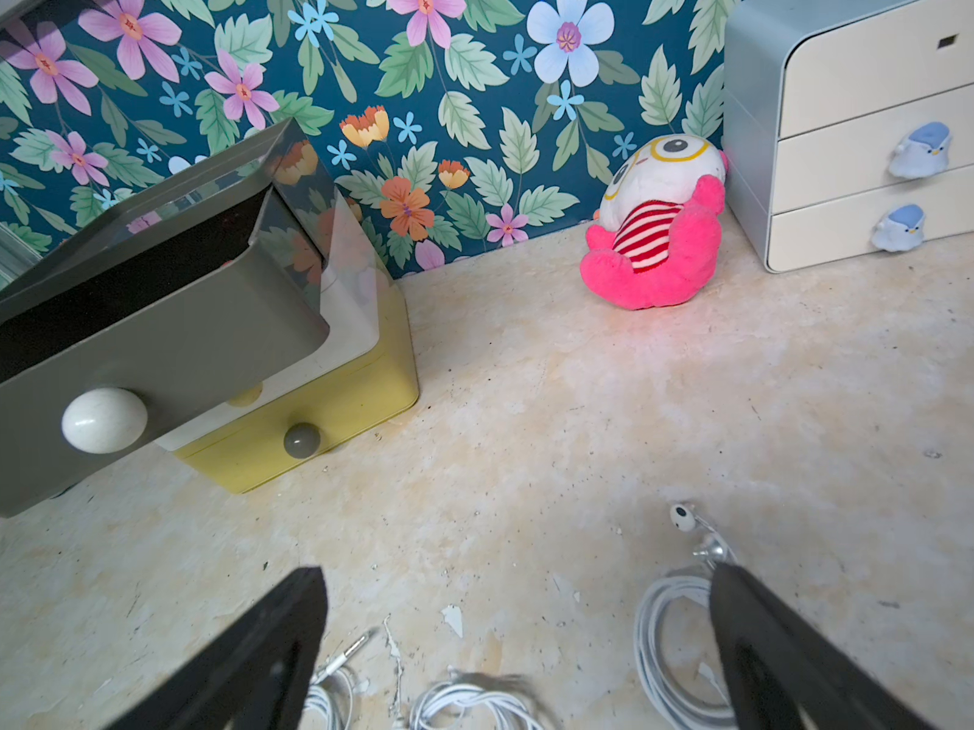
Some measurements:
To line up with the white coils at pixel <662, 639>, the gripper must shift right.
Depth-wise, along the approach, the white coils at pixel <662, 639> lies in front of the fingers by 67 mm.
